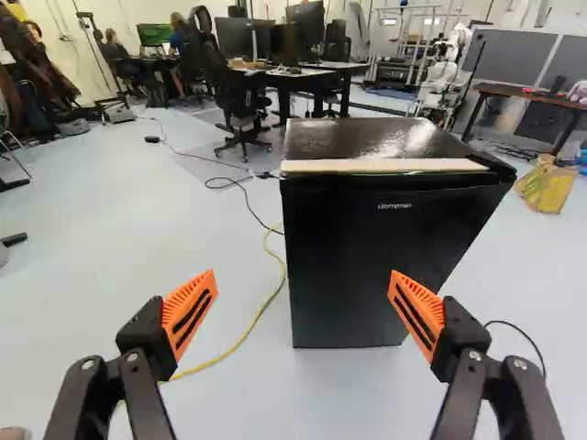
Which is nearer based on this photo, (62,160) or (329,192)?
(329,192)

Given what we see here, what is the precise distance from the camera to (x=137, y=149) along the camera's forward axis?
8.727ft

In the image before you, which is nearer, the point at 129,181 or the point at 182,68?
the point at 129,181

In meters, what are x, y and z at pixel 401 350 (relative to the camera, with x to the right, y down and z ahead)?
(0.408, 0.505, 0.902)

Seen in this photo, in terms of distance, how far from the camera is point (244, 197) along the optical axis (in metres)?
1.793

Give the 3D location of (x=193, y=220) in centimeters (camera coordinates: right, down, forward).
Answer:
(-77.5, -5.7, 156.4)

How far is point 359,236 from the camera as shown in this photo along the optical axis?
0.508 m

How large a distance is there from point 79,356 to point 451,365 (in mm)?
1345

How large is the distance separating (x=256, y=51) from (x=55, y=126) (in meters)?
3.232

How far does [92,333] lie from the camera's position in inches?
37.49

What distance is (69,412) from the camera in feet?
0.261

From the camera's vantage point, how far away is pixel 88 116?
11.698ft

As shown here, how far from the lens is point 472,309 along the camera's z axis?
3.542 feet

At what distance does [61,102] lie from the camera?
10.307 feet

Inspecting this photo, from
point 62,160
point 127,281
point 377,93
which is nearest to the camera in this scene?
point 127,281

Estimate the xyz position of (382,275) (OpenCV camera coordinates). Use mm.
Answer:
(218, 129, 602)

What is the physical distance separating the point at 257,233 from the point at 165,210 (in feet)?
2.602

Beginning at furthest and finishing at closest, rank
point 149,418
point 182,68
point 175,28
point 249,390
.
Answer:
point 182,68
point 175,28
point 249,390
point 149,418

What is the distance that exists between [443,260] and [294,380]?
0.674 m

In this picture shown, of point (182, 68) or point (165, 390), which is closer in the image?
point (165, 390)

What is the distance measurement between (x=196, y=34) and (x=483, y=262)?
2.538 m

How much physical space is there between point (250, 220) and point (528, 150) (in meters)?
3.337

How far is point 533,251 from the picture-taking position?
137.5 centimetres
